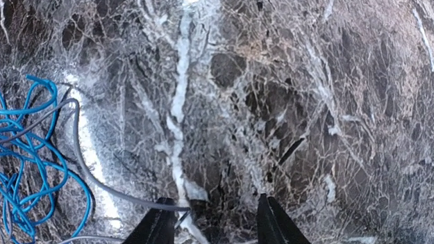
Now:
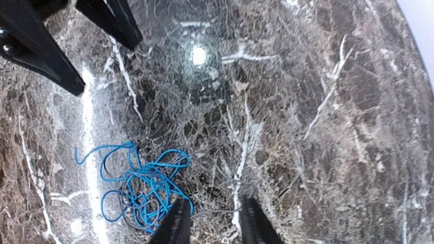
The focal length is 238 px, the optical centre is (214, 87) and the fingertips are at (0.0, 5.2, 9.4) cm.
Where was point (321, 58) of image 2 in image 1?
out of view
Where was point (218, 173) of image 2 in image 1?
[130, 117]
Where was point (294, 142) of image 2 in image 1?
[303, 28]
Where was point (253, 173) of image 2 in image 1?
[211, 110]
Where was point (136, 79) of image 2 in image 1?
out of view
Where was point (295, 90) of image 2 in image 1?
out of view
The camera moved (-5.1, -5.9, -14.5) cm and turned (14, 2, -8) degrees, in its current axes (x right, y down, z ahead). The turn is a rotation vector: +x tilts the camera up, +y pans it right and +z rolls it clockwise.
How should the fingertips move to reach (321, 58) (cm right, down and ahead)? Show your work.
Same point in image 1: out of view, so can't triangulate
Depth ≈ 29.4 cm
Right of the camera ≈ 14.2 cm
Down from the camera ≈ -3.8 cm
From the fingertips = (right, down, depth) - fingertips = (14.2, -3.8, 29.4) - (0.0, 5.2, 9.4) = (14.2, -9.0, 20.0) cm
If I closed now, would that point be between the fingertips? no
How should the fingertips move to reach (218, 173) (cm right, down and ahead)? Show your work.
Same point in image 1: (130, 117)
Lens distortion: small
Corrected for the turn = (130, 117) rotated by (-14, -2, 8) degrees = (107, 166)
Shift in x = 107 - 218 = -111 px
Pixels from centre = 107 - 214 = -107 px
Depth = (focal length * move right - pixels from centre * move ahead) / shift = (238 * (-5.1) - (-107) * (-14.5)) / (-111) = (-1213.8 - 1551.5) / (-111) = -2765.3 / (-111) = 24.9 cm
Right of the camera ≈ 0.4 cm
Down from the camera ≈ 9.4 cm
From the fingertips = (right, down, depth) - fingertips = (0.4, 9.4, 24.9) - (0.0, 5.2, 9.4) = (0.4, 4.2, 15.5) cm
If I closed now, would that point be between the fingertips? no
